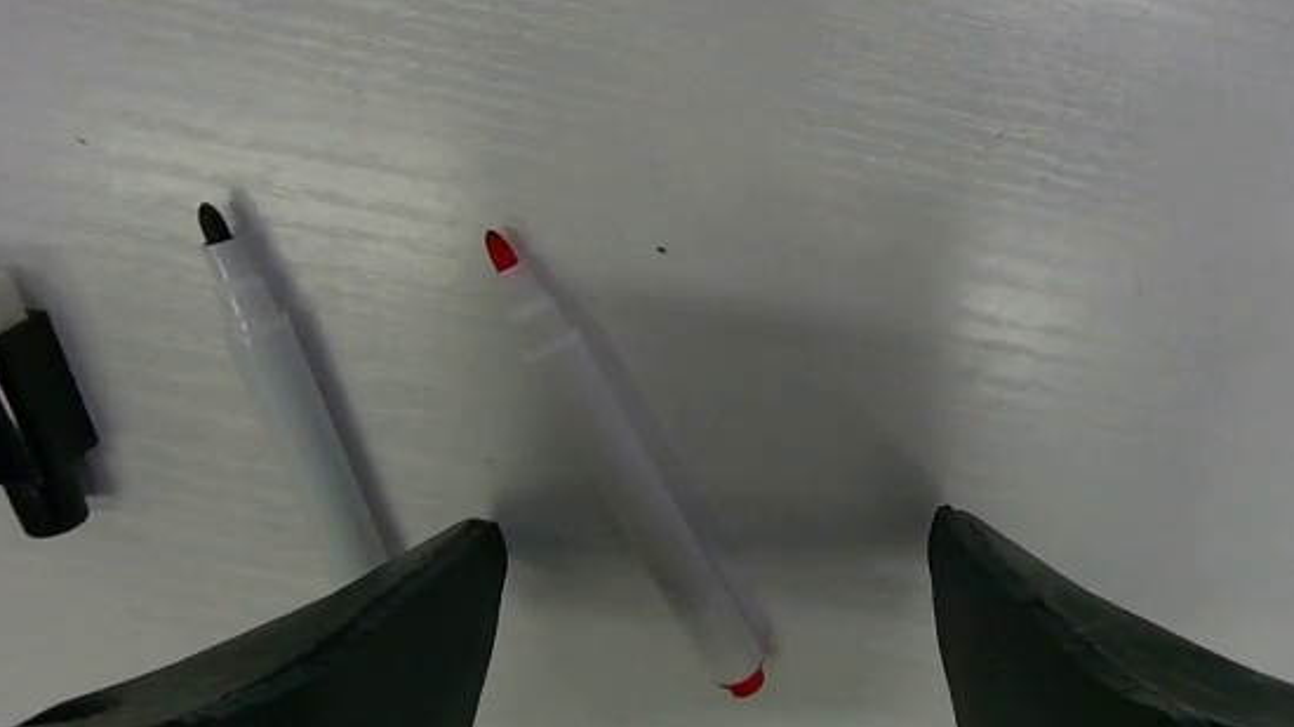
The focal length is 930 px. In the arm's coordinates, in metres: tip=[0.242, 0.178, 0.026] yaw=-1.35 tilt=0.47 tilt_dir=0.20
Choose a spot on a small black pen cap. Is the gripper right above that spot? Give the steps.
Small black pen cap: at (41, 422)
Spot straight below the gripper: (716, 525)
Offset right in the picture: about -0.097 m
Offset up in the picture: about 0.024 m
Picture right, in the arm's axes = (cos(yaw), sin(yaw)) = (cos(-1.35), sin(-1.35)) = (0.219, -0.976)
Picture up, in the arm's axes = (-sin(yaw), cos(yaw)) = (0.976, 0.219)
Move = offset right * picture right + offset up * picture up = -0.097 * (0.219, -0.976) + 0.024 * (0.976, 0.219) = (0.002, 0.100) m
New position = tip + move = (0.242, 0.178) + (0.002, 0.100) = (0.244, 0.278) m
Length of the move = sqrt(0.002^2 + 0.100^2) = 0.100 m
Lined up (within 0.02 m)? 0.100 >= 0.02, so no
